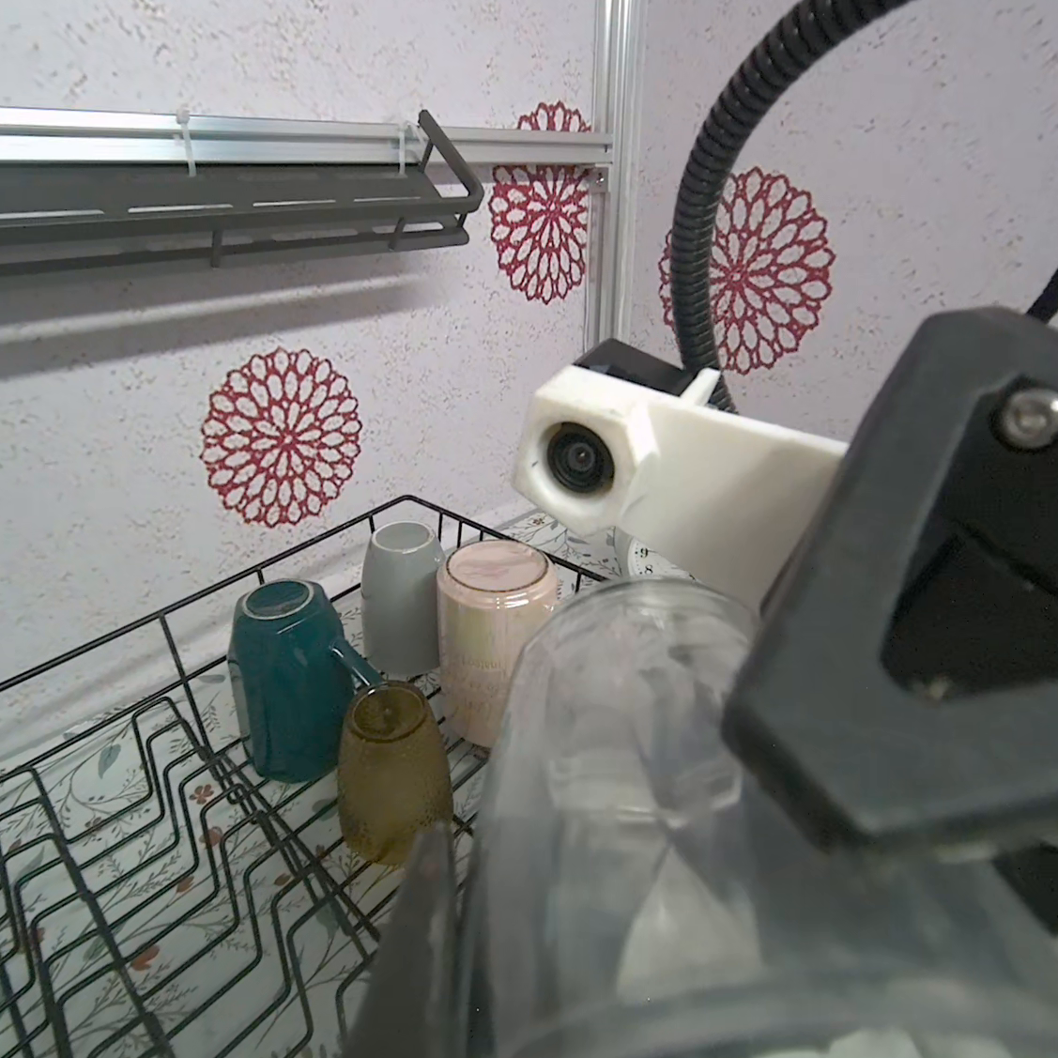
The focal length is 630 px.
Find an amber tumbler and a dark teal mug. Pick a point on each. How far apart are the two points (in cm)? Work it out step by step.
Amber tumbler: at (394, 762), depth ~ 35.6 cm
Dark teal mug: at (300, 668), depth ~ 39.5 cm
Difference across the image ~ 7.6 cm
Depth difference = 39.5 - 35.6 = 3.9 cm
Distance = sqrt(difference across the image**2 + depth difference**2) = sqrt(7.6**2 + 3.9**2) = 8.5 cm
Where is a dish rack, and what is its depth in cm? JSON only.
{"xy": [113, 903], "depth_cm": 37.8}
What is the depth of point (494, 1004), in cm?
6.2
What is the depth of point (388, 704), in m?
0.376
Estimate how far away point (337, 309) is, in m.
0.606
